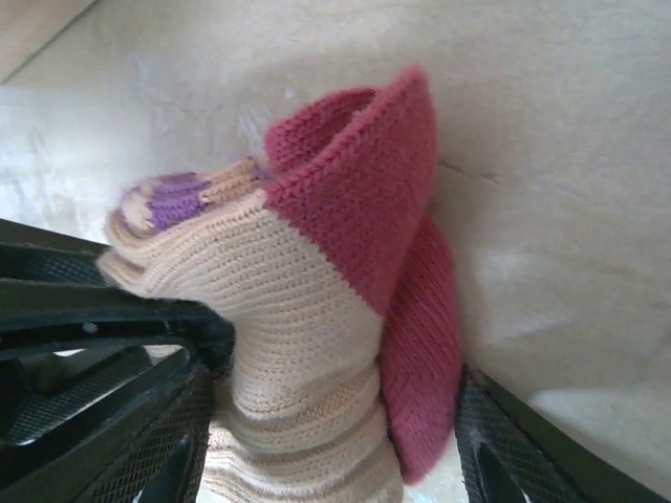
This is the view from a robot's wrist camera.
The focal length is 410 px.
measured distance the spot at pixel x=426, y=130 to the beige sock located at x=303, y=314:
1.4 inches.
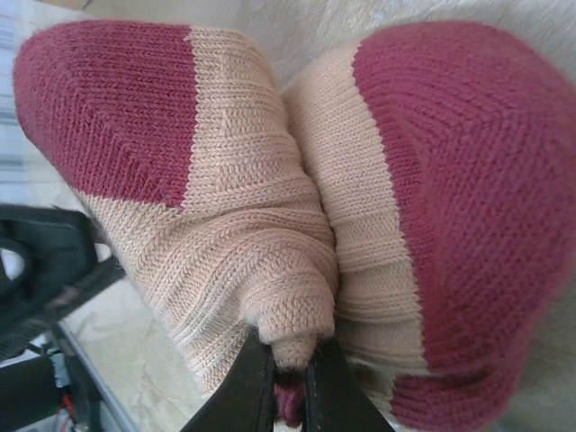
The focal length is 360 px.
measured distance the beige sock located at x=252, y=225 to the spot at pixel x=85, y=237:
2.0 inches.
